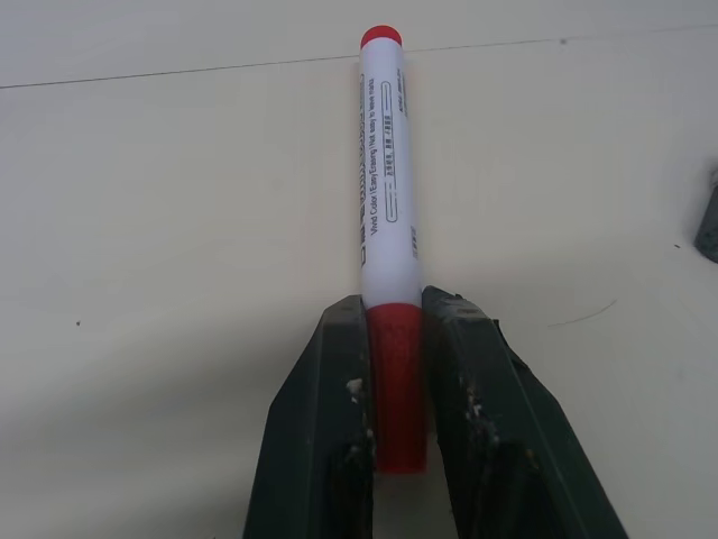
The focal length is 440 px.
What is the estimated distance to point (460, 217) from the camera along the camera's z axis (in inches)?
4.52

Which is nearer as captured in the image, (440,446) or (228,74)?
(440,446)

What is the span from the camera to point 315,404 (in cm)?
6.3

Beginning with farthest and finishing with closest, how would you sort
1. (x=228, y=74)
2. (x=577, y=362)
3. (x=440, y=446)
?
(x=228, y=74)
(x=577, y=362)
(x=440, y=446)

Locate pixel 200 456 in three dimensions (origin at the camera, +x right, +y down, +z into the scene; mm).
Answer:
(-30, 35, 85)

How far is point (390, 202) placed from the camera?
107 mm

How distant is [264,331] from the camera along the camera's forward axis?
9.8 cm

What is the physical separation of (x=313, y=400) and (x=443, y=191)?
0.242 feet

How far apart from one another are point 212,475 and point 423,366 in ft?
0.148

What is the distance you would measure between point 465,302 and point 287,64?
0.105m

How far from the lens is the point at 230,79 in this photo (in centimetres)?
14.4

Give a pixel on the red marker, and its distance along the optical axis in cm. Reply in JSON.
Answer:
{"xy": [386, 215], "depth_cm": 10.5}

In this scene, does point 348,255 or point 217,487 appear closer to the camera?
point 217,487

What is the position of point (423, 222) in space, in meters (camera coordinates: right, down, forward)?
(0.017, -0.013, 0.113)

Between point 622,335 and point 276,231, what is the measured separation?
0.087 m

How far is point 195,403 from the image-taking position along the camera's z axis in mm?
91

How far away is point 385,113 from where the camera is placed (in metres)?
0.122

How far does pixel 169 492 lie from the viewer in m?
0.082
